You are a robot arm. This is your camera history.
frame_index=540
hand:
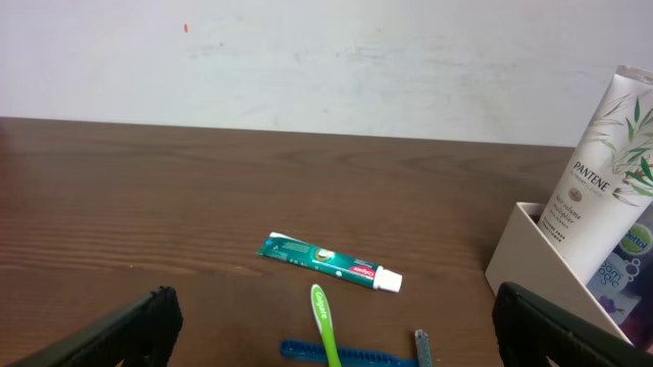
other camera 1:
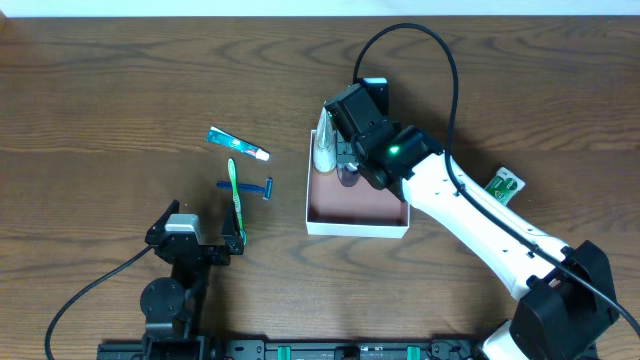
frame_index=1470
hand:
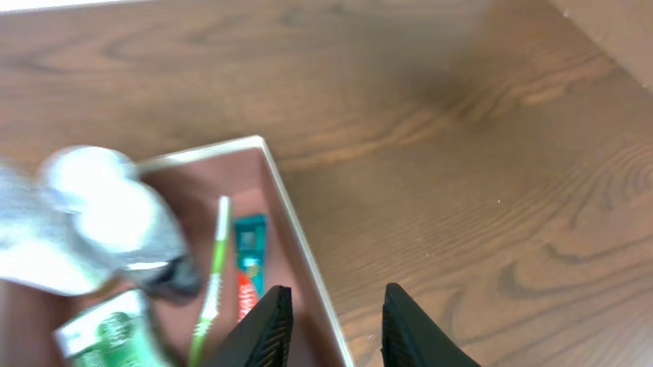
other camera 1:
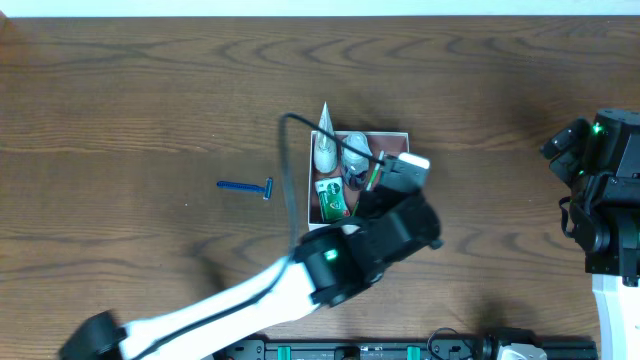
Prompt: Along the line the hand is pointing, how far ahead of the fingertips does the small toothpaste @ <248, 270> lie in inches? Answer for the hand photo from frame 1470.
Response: 6.5 inches

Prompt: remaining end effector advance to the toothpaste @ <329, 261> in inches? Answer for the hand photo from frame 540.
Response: 7.2 inches

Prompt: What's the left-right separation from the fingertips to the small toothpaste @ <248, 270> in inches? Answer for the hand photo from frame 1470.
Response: 2.9 inches to the left

